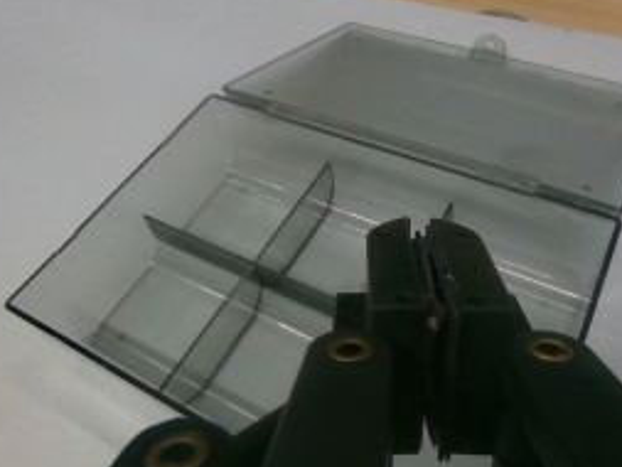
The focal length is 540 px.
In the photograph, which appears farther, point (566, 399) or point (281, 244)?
point (281, 244)

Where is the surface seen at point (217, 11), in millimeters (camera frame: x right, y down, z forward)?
(-64, -155, 381)

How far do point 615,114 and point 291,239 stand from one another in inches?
7.19

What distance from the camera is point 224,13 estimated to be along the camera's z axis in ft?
1.242

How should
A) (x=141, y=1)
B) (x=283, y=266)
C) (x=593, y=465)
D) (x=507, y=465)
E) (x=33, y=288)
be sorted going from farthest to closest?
(x=141, y=1)
(x=283, y=266)
(x=33, y=288)
(x=507, y=465)
(x=593, y=465)

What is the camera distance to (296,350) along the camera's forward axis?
0.713 ft

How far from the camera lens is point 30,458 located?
0.213 m

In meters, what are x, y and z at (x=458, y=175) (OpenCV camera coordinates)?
(0.058, -0.023, 0.206)

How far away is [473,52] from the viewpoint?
0.304 meters

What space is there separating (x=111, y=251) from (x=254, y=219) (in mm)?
65

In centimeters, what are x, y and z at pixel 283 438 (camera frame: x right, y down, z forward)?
(-0.3, 2.2, 5.7)

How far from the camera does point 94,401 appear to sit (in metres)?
0.222

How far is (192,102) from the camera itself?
0.326m

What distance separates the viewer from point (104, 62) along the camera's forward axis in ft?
1.200

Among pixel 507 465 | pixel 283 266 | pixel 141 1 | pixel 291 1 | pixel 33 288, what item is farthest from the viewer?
pixel 141 1

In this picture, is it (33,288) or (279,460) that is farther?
(33,288)

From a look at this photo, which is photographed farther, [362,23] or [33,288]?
[362,23]

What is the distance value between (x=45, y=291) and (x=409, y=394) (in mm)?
173

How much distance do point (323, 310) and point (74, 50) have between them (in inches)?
10.89

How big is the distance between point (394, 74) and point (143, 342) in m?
0.198

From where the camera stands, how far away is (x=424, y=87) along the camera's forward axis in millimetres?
299

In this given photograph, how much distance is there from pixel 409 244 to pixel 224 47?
29.3 cm

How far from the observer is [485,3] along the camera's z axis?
14.57 inches
